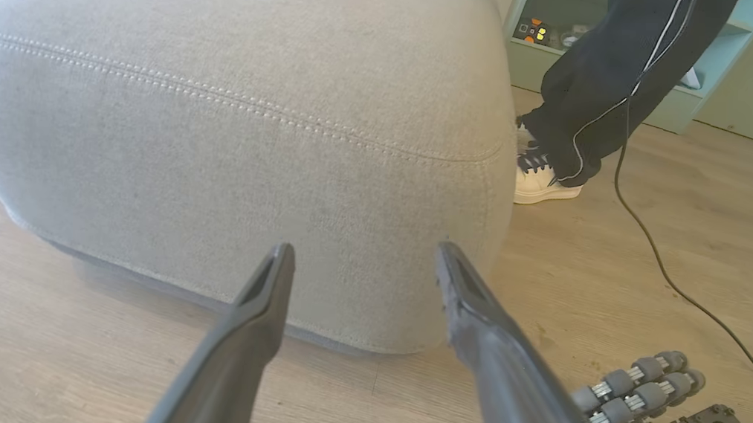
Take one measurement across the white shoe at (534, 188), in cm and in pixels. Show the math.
Physical size ≈ 11.4 cm
Opposite edges: (520, 204), (552, 170)
Apparent size = sqrt((552 - 520)^2 + (204 - 170)^2) = 47 px
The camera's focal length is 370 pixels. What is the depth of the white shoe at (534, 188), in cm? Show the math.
Distance from the camera = focal length * physical size / apparent size = 370 * 11.4 / 47 = 89.7 cm
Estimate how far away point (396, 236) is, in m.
0.288
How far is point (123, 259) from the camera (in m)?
0.396
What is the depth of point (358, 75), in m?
0.297
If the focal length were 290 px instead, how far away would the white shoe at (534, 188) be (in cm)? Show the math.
Distance from the camera = focal length * physical size / apparent size = 290 * 11.4 / 47 = 70.3 cm
